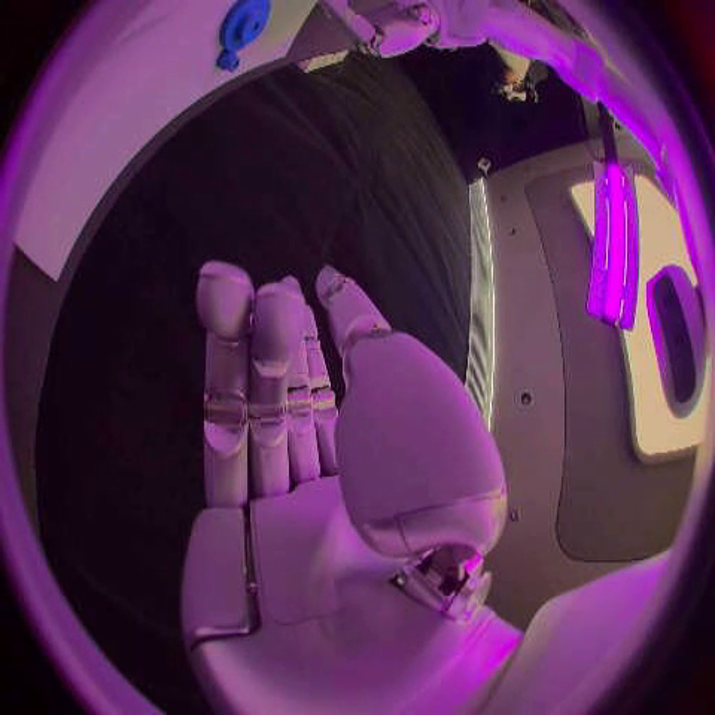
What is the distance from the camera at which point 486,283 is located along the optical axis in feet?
5.769

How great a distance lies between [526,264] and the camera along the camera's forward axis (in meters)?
1.407

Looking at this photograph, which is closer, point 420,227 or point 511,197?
point 420,227

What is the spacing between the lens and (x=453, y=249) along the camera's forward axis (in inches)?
60.07

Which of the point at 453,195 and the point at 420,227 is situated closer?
the point at 420,227

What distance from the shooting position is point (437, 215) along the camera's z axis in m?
1.315

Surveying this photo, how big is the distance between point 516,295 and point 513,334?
0.313 metres

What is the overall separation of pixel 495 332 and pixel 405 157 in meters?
1.399

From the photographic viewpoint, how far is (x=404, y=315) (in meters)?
0.988

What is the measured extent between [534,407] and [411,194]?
58.79 inches

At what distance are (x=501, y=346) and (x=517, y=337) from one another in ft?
0.535

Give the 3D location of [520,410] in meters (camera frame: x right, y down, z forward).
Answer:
(1.297, 0.335, 1.230)

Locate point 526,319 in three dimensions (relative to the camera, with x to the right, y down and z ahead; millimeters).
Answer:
(1478, -255, 1338)

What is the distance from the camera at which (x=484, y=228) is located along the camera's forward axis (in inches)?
74.56

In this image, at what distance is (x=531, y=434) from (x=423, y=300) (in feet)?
3.797

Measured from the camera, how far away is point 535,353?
4.000ft

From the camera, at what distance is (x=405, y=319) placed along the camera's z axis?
999 mm

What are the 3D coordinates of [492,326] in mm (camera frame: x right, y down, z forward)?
(1292, -223, 1613)

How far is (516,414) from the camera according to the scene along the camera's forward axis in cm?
125.1

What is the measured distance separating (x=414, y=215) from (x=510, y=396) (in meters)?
1.328

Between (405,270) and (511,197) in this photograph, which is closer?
(405,270)
